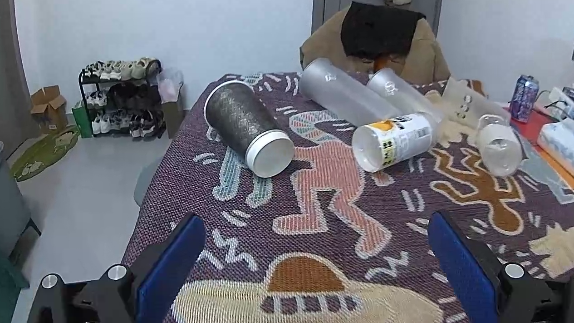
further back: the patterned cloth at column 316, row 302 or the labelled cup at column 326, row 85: labelled cup
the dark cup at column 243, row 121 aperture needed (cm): 7
